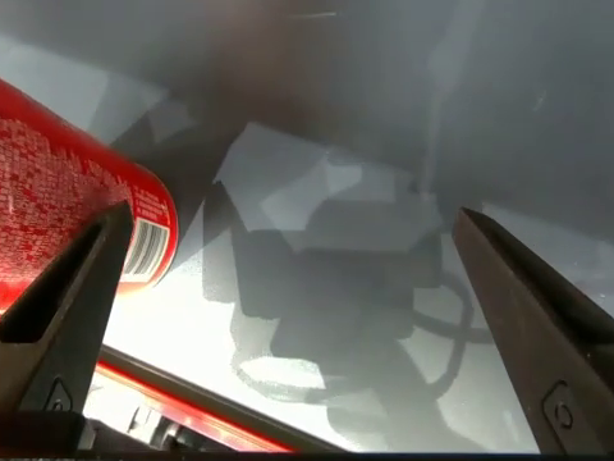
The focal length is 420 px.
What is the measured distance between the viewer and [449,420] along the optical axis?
0.598ft

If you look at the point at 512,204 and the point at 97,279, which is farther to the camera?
the point at 512,204

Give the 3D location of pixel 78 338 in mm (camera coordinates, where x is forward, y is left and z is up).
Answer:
(82, 48, -23)

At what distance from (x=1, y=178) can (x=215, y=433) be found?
0.145 m

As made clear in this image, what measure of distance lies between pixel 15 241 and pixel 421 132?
17.3cm

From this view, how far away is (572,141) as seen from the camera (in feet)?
0.665

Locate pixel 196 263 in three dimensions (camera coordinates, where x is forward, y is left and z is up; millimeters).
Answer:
(194, 53, -16)

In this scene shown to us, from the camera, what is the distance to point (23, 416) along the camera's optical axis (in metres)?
0.057

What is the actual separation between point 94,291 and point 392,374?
0.136 meters

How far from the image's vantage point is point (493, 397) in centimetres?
18.4

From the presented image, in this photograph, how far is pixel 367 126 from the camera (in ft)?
0.671

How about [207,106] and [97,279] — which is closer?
[97,279]

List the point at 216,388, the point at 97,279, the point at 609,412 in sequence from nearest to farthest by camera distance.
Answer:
the point at 609,412, the point at 97,279, the point at 216,388

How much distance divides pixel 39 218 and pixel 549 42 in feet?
0.757

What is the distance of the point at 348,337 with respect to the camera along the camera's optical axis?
0.188 metres

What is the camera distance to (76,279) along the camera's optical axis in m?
0.084

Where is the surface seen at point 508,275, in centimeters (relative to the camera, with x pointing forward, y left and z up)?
(10.0, -4.5, -1.0)

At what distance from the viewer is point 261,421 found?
18.3 cm

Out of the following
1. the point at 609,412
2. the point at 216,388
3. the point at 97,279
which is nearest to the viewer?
the point at 609,412

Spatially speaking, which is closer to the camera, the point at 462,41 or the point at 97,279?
the point at 97,279

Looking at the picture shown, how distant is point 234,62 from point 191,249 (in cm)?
9.8

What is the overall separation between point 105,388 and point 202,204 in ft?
0.323

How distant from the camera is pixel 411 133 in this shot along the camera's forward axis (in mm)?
204
